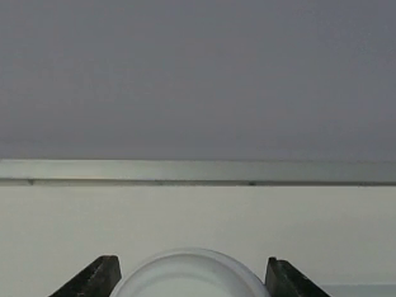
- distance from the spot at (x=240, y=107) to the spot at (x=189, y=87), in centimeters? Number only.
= 4.6
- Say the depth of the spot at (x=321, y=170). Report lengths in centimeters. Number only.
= 45.6
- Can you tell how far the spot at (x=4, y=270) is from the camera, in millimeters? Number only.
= 387
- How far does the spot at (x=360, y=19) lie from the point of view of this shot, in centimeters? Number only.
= 33.1
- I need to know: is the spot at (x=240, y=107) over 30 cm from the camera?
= Yes.
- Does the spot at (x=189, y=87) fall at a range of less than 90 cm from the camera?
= Yes.
